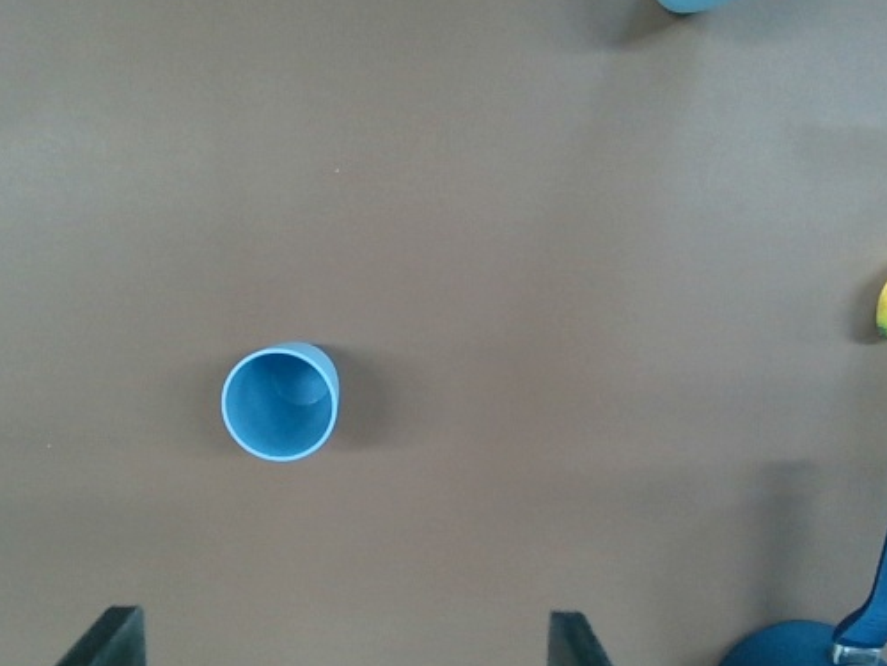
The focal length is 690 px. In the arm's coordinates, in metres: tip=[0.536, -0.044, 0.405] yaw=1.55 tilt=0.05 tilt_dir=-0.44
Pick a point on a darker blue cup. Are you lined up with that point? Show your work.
Darker blue cup: at (281, 404)
Going straight down, the gripper lands at: (391, 369)
Error right in the picture ≈ -0.089 m
Error up in the picture ≈ -0.027 m
Picture right, in the arm's axes = (cos(yaw), sin(yaw)) = (cos(1.55), sin(1.55)) = (0.021, 1.000)
Picture up, in the arm's axes = (-sin(yaw), cos(yaw)) = (-1.000, 0.021)
Move = error right × picture right + error up × picture up = -0.089 × (0.021, 1.000) + (-0.027) × (-1.000, 0.021) = (0.025, -0.090) m
New position = tip + move = (0.536, -0.044) + (0.025, -0.090) = (0.561, -0.134) m
Distance to move = √(0.025² + (-0.090)²) = 0.093 m
Lined up (within 0.02 m)? 0.093 ≥ 0.02, so no
